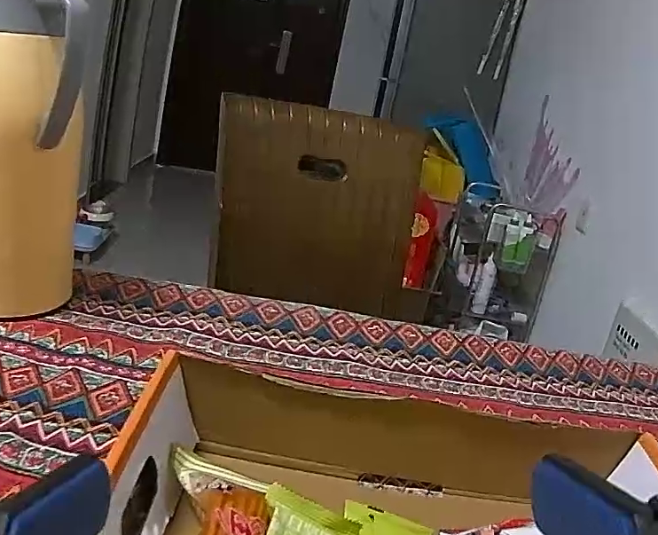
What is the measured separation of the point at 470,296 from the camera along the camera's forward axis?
219.3cm

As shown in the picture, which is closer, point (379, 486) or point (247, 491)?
point (247, 491)

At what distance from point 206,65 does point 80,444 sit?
4.63 metres

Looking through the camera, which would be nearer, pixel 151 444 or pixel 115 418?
pixel 151 444

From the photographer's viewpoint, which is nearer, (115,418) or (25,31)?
(115,418)

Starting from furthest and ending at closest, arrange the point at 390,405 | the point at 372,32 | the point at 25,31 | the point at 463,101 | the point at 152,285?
the point at 372,32 → the point at 463,101 → the point at 152,285 → the point at 25,31 → the point at 390,405

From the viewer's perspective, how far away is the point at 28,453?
1.235 feet

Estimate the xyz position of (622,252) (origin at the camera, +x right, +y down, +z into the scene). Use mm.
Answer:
(782, -46, 1652)

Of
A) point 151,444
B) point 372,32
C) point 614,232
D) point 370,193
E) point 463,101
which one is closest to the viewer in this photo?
point 151,444

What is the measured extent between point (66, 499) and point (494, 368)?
0.58 m

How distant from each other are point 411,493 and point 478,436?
61mm

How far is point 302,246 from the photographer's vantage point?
120.8cm

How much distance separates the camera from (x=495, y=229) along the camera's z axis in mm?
2065

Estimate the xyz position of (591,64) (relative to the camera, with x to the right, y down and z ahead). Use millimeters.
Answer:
(872, -682, 2016)

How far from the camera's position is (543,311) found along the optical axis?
2104 millimetres

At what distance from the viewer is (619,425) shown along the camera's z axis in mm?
575

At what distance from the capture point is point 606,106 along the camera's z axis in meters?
1.88

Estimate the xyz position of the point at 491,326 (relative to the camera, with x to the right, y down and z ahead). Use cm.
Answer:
(55.4, 19.6, 221.0)

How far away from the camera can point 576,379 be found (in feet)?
2.18

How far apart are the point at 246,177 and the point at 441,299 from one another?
4.008 feet

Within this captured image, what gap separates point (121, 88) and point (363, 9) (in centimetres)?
185.7

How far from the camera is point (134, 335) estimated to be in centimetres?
56.7

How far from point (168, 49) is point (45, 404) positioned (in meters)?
4.55
